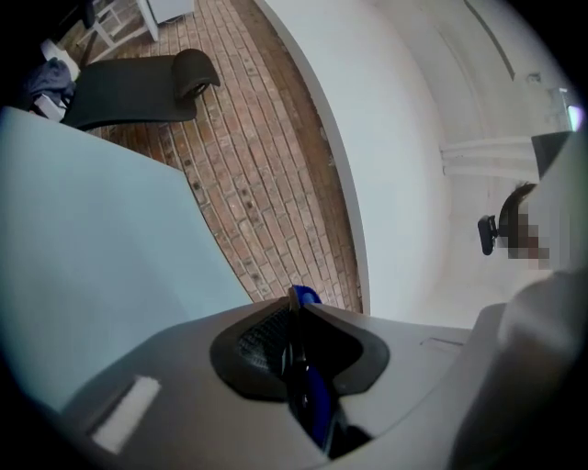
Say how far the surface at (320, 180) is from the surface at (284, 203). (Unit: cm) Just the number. 22.3
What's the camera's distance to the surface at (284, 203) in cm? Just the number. 64.3
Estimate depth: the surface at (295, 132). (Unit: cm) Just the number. 57.9
